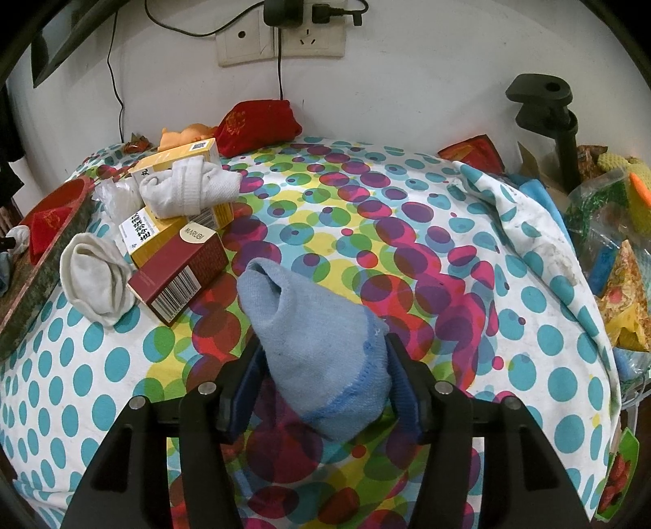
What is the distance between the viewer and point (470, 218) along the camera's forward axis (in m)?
0.19

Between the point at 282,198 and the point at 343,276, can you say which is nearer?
the point at 343,276

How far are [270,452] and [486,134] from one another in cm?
35.8

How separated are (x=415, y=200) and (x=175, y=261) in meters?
0.20

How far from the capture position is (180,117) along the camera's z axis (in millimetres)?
261

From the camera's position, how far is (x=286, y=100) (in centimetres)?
24.4

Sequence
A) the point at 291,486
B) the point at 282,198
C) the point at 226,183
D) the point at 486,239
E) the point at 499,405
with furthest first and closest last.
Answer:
the point at 282,198
the point at 486,239
the point at 226,183
the point at 291,486
the point at 499,405

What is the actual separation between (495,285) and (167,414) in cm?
19.5

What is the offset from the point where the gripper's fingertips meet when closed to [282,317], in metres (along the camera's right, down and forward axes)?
(-0.017, -0.021, -0.037)

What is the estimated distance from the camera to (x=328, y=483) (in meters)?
0.08

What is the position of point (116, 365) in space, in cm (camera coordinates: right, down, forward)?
(-13.4, 5.7, 11.3)

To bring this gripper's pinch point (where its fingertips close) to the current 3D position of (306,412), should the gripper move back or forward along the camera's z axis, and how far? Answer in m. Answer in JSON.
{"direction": "back", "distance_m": 0.042}

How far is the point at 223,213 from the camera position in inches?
6.92

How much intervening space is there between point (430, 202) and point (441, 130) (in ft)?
0.41

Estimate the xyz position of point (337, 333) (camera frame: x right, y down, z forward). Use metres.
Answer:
(0.005, 0.022, 0.096)

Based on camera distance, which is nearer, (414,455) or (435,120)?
(414,455)

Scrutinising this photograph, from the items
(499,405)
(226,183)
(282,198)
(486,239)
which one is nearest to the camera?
(499,405)

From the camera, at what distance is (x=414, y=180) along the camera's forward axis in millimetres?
229

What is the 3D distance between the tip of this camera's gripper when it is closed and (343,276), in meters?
0.05

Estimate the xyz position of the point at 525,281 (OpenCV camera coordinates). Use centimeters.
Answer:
(15.8, 0.4, 15.0)

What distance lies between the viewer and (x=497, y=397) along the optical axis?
10.2 centimetres

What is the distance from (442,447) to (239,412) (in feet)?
0.20

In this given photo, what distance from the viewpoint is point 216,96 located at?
9.45 inches

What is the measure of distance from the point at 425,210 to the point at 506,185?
8.3cm

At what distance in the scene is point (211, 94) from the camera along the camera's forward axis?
237 mm

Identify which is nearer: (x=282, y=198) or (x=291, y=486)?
(x=291, y=486)

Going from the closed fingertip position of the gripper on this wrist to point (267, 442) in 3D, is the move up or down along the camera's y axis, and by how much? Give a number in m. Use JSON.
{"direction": "down", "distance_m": 0.040}
